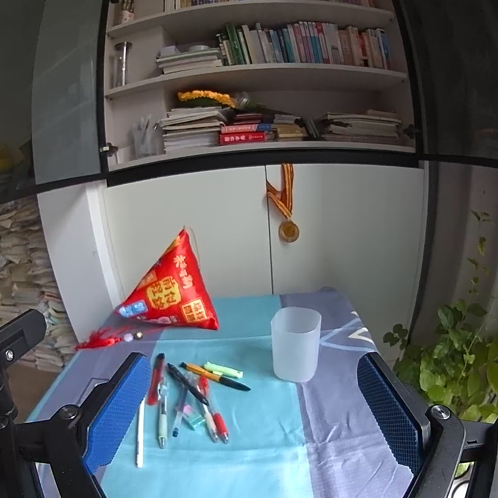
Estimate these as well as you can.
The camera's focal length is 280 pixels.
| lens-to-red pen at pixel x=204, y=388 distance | 0.38 m. |
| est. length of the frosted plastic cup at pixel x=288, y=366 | 0.11 m. |
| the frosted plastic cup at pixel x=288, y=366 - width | 0.07 m. |
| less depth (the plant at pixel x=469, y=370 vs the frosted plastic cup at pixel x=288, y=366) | The frosted plastic cup. |
